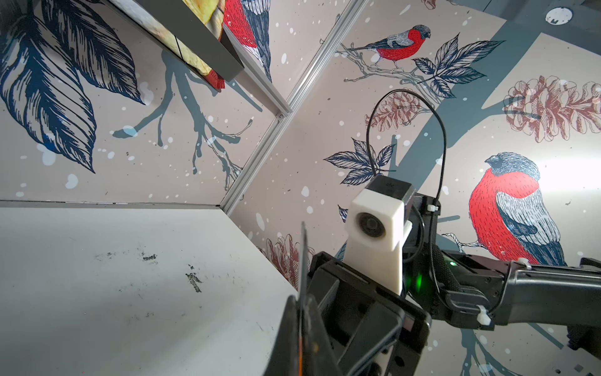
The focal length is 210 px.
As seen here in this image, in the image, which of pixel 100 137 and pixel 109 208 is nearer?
pixel 100 137

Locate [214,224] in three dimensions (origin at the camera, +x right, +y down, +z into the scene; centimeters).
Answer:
(-25.9, 11.8, 64.8)

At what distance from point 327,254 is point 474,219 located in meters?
0.57

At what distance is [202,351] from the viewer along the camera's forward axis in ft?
1.06

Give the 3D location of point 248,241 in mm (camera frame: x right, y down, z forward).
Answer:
(-166, 178, 692)

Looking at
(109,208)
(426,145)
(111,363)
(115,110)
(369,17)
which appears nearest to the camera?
(111,363)

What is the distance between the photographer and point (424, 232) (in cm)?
23.4

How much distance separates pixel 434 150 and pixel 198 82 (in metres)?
0.65

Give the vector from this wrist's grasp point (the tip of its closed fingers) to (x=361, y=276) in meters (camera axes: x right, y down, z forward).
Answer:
(0.054, 0.023, 0.084)

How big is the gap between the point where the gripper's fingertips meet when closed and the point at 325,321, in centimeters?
8.5

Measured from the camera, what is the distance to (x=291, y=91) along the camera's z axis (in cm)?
74.8

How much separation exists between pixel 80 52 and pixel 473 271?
0.61m

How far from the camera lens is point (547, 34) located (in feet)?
1.76

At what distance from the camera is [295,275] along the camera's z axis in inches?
28.37

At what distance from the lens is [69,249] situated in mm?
320

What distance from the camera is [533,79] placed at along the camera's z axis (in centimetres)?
54.1

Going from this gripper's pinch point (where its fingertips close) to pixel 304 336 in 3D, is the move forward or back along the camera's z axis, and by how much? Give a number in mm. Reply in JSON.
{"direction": "back", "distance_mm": 22}

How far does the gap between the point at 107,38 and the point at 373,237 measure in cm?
47.9

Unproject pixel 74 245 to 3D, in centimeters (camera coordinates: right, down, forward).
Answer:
(-35.3, 9.1, 33.1)

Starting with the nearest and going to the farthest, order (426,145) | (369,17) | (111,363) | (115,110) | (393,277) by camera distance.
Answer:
(393,277)
(111,363)
(115,110)
(426,145)
(369,17)

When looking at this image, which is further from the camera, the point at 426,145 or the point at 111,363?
the point at 426,145

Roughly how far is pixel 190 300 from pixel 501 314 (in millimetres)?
445

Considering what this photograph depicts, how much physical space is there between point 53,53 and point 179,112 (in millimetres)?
207

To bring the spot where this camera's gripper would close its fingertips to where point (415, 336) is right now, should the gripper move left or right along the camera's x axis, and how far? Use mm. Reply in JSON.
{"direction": "right", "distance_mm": 84}

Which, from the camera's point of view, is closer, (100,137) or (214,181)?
(100,137)

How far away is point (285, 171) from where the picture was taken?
30.16 inches

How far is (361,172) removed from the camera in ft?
2.20
